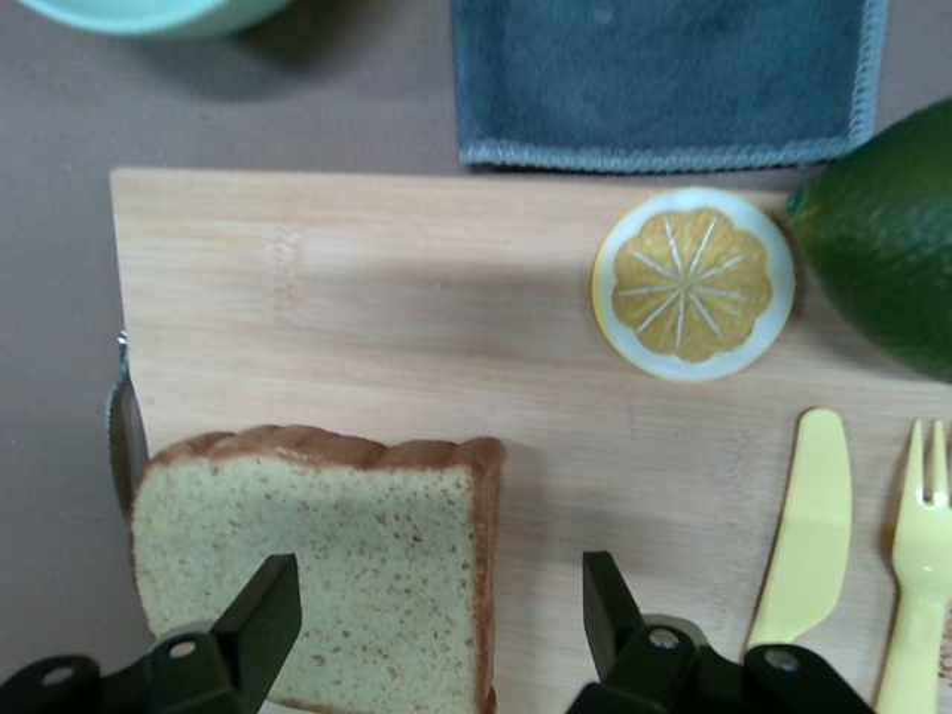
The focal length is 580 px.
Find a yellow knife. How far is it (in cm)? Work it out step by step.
Location: (799, 513)
Edges: (778, 527), (849, 544)
Size in the image = √((849 − 778)² + (544 − 527)²) = 73 px
True size ≈ 2.2 cm
Distance from the camera = focal length × true size ÷ size in the image = 580 × 2.2 ÷ 73 = 17.5 cm
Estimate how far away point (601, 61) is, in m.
0.175
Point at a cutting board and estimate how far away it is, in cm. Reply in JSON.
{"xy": [374, 329], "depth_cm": 20.2}
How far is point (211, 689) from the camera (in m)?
0.091
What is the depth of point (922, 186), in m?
0.117
